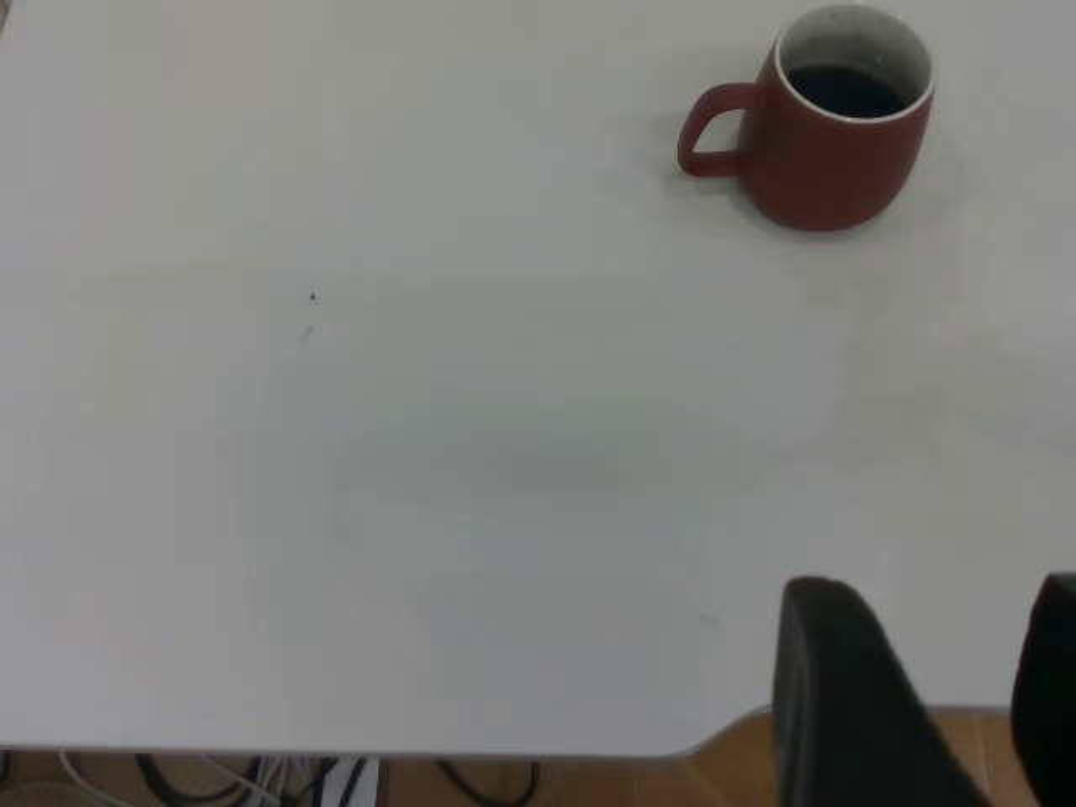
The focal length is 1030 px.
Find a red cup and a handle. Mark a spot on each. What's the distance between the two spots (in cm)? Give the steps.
Red cup: pixel (819, 168), depth ≈ 52.8 cm
Handle: pixel (723, 100), depth ≈ 53.2 cm
Offset across the image ≈ 6.0 cm
Depth offset = 53.2 - 52.8 = 0.4 cm
Straight-line distance = sqrt(offset across the image^2 + depth offset^2) = sqrt(6.0^2 + 0.4^2) = 6.0 cm
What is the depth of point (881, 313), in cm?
54.8
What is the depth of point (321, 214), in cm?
57.9
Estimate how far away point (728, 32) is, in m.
0.638
